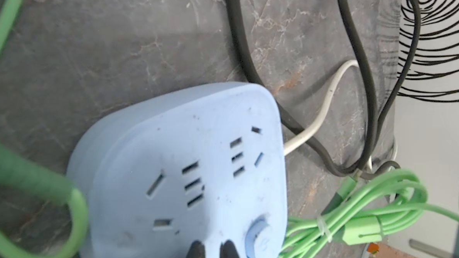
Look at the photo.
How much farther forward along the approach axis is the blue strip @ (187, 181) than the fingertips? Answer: 0.4 inches.
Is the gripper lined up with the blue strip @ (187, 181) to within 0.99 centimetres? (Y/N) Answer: N.
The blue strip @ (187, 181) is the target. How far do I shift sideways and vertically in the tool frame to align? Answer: Left: 0.4 inches and up: 0.9 inches.
